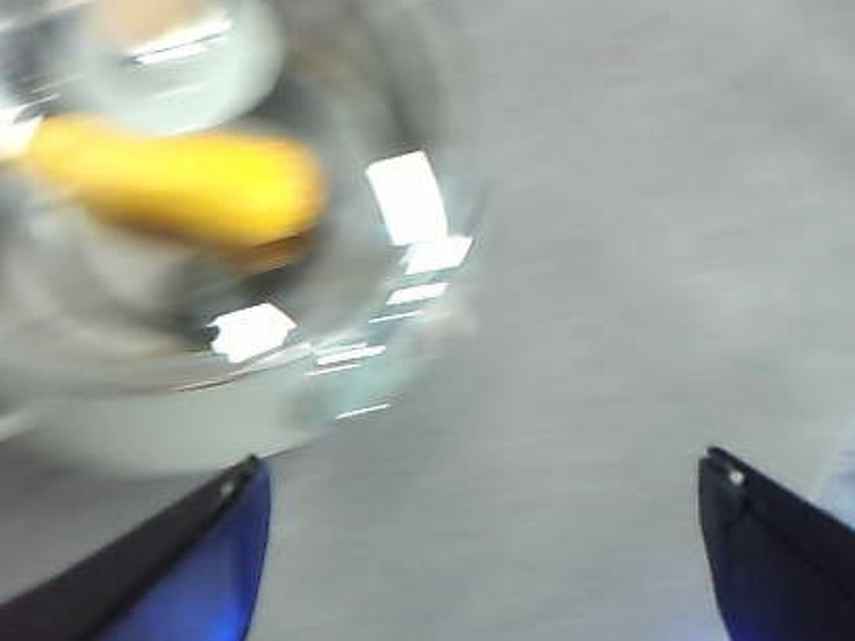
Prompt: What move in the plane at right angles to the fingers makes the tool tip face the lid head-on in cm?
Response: 11.0 cm left and 3.8 cm up.

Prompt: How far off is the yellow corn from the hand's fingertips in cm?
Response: 25.6 cm.

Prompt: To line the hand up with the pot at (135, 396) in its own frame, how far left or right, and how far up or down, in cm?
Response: 12.4 cm left and 8.2 cm down.

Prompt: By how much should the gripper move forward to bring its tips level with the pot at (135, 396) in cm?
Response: 19.0 cm.

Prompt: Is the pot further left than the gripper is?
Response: Yes.

